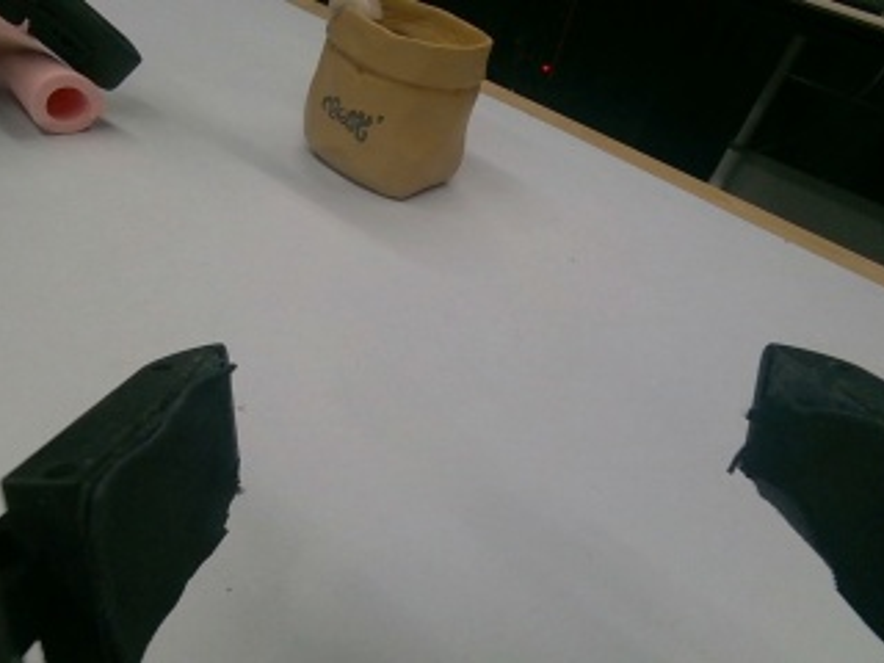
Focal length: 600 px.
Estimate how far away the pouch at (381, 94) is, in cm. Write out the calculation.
Physical size: about 7.9 cm
Endpoints: (313, 78), (469, 115)
Size in pixels = sqrt((469 - 313)^2 + (115 - 78)^2) = 160 px
Distance from the camera = focal length * physical size / size in pixels = 600 * 7.9 / 160 = 29.6 cm
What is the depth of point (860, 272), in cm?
41.2
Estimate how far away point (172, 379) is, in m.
0.080
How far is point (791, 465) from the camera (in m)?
0.084
